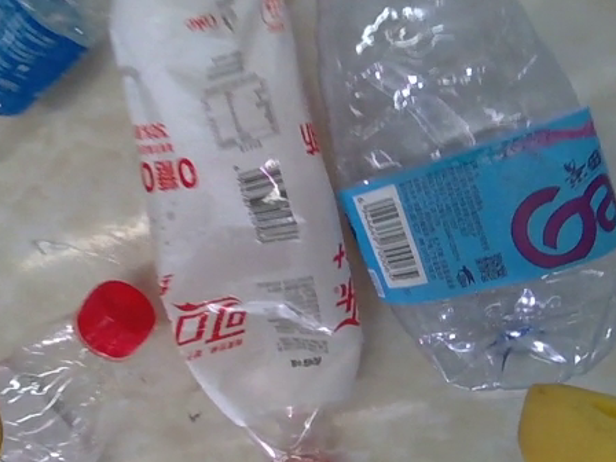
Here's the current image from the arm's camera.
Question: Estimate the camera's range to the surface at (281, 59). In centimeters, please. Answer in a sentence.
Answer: I'd estimate 20.5 cm.

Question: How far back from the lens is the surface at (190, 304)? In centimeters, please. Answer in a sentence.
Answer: The camera is 22.2 cm from the surface at (190, 304).

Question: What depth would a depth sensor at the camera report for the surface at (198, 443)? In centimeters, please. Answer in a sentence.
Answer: It's roughly 26.6 cm from the lens.

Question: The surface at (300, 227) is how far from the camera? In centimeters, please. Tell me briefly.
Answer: Roughly 21.1 cm.

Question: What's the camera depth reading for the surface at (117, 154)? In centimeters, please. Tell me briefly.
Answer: Approximately 24.8 cm.

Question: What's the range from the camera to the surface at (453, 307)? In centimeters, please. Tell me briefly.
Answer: Around 19.8 cm.

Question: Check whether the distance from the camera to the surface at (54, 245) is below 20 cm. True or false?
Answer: False

